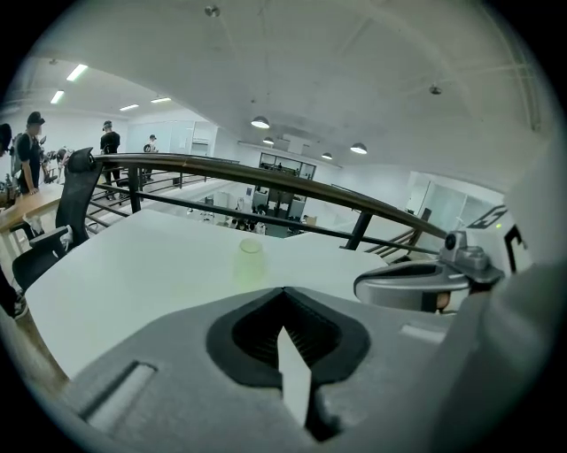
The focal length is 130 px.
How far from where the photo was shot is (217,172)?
21.55 inches

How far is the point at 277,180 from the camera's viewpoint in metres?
0.573

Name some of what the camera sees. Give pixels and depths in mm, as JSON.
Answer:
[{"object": "cup", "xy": [250, 261], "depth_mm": 294}]

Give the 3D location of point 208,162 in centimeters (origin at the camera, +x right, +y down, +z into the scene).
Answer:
(-33.9, -28.2, 53.0)

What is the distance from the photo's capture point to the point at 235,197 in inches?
278.81

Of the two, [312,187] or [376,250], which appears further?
[376,250]

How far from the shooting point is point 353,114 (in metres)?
3.097

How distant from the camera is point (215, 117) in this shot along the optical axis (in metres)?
3.150

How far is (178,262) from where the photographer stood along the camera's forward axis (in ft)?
0.977

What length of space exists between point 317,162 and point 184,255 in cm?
714.5

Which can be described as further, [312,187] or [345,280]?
[312,187]

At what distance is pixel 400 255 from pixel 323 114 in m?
4.773

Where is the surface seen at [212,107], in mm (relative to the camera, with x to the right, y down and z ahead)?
(-1922, -3163, 2665)

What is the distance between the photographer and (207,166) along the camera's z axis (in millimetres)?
533

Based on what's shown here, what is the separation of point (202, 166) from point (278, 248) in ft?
1.643

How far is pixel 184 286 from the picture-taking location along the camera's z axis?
0.247 meters

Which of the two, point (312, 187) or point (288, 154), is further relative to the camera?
point (288, 154)

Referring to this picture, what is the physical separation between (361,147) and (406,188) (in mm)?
2052
